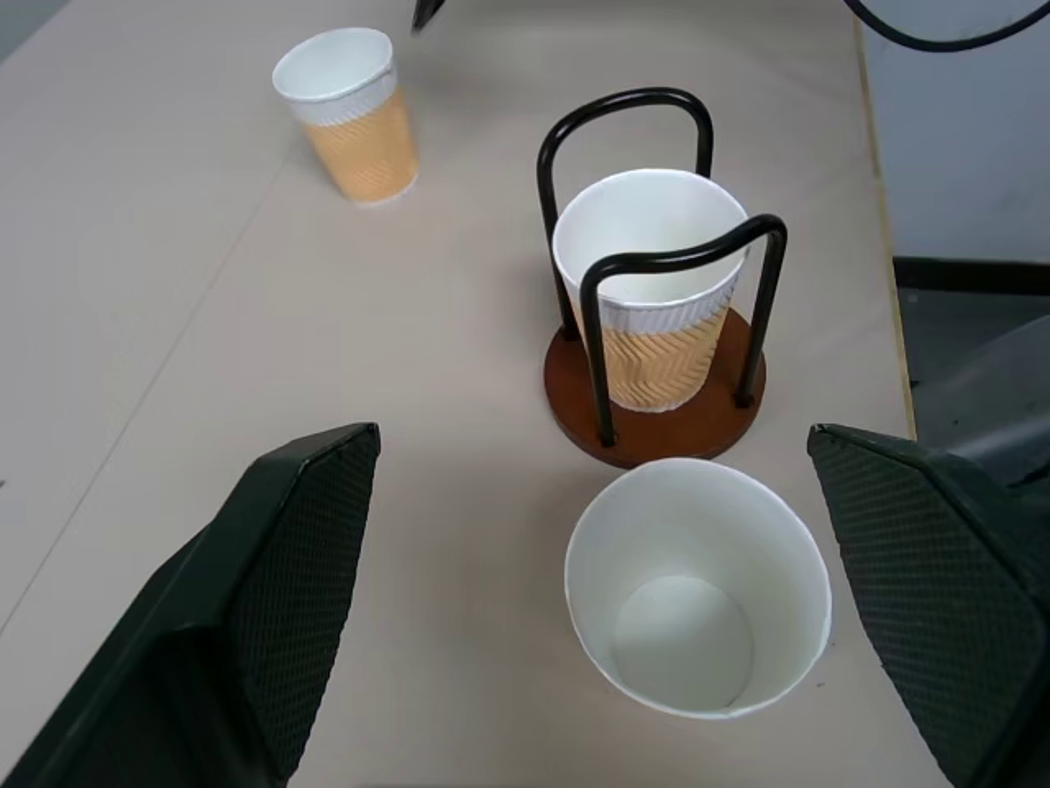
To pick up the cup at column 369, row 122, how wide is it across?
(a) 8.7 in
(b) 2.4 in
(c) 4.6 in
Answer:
b
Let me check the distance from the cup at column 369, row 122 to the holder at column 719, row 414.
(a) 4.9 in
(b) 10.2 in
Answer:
b
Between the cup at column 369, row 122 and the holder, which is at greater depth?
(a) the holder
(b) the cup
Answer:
b
